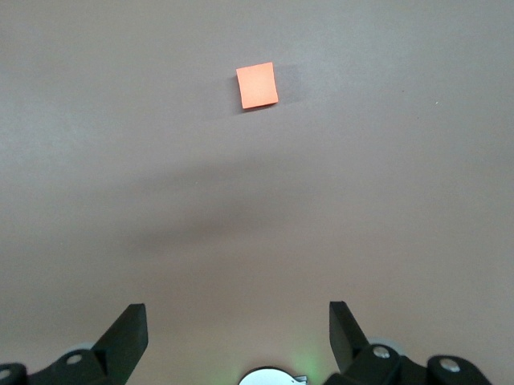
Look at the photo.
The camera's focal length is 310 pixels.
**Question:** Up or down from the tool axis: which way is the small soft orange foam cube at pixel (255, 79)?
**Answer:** up

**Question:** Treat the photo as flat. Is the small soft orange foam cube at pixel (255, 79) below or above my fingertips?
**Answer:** above

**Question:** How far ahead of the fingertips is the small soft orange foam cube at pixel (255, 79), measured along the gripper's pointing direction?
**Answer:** 37.1 cm

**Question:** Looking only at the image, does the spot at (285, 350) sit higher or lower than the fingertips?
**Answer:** lower

